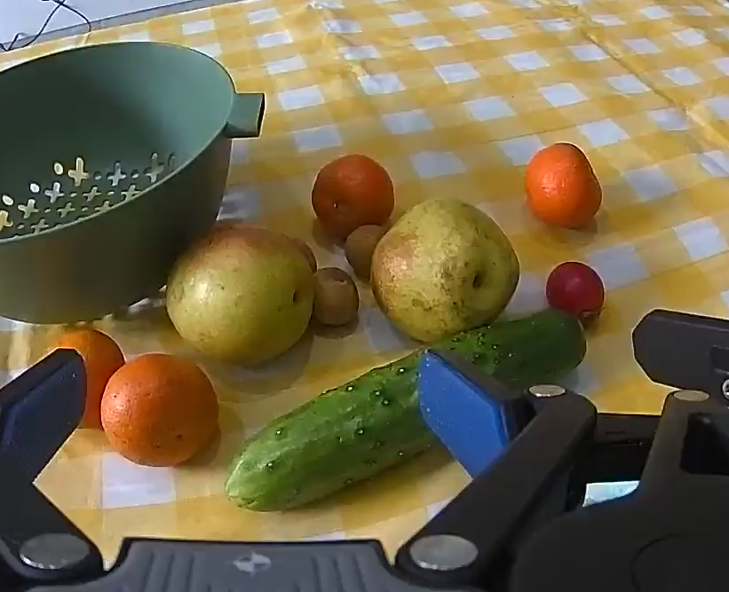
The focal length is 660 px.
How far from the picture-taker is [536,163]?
34.9cm

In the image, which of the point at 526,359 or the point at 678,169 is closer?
the point at 526,359

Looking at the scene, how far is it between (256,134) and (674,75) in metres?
0.383

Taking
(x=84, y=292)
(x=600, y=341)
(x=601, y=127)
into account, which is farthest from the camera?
(x=601, y=127)

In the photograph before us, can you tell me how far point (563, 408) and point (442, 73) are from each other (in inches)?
17.18

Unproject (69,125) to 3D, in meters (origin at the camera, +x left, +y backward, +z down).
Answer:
(0.191, -0.391, -0.109)

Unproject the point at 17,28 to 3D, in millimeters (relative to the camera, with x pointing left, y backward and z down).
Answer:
(945, -1535, -726)

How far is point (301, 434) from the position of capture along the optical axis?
23.9cm

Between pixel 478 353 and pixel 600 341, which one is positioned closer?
pixel 478 353

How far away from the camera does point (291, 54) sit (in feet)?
1.719

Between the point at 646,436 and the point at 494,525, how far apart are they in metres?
0.042

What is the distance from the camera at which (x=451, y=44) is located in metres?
0.528

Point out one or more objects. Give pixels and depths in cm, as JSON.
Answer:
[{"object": "small red fruit", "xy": [574, 288], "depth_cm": 30.6}, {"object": "bumpy cucumber", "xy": [389, 412], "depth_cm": 24.4}]

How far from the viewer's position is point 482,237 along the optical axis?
274 mm

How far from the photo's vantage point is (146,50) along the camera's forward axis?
368mm

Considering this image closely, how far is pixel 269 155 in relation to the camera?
42.0cm

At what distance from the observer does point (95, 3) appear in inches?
61.80

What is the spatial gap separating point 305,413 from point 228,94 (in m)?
0.173
